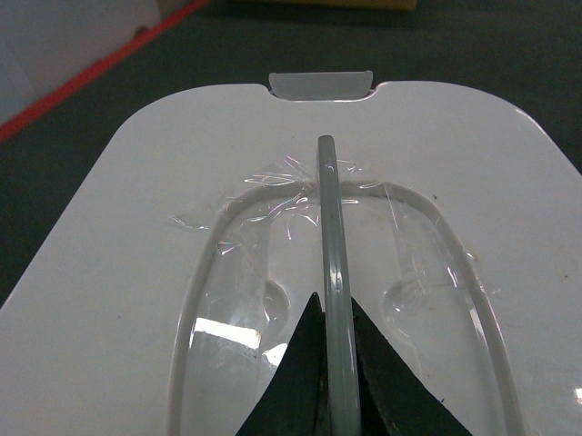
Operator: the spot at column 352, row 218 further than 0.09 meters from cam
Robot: Yep.
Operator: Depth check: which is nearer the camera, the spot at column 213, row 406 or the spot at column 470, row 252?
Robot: The spot at column 213, row 406.
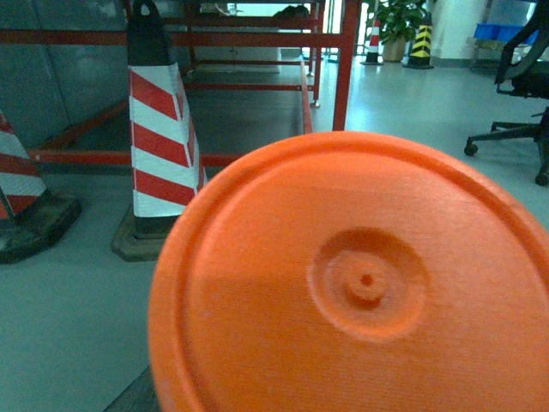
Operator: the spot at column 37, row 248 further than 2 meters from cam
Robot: Nope.
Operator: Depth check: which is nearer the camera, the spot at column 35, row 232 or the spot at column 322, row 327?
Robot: The spot at column 322, row 327.
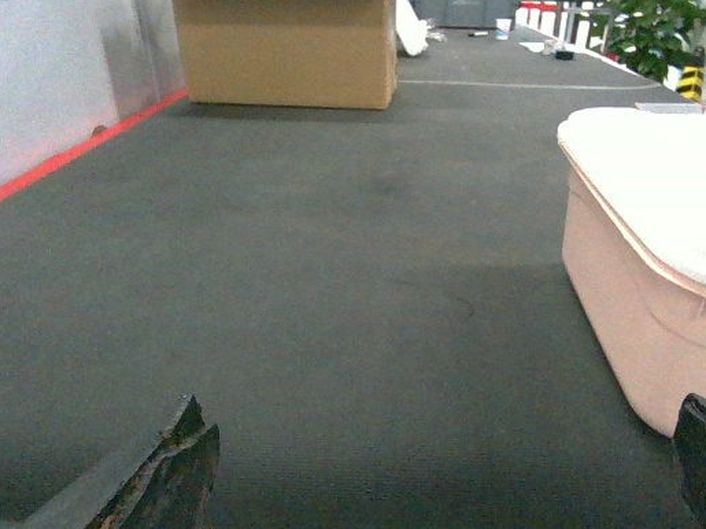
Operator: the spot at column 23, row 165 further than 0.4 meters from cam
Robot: Yep.
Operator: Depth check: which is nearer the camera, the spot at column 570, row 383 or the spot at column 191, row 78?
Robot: The spot at column 570, row 383.
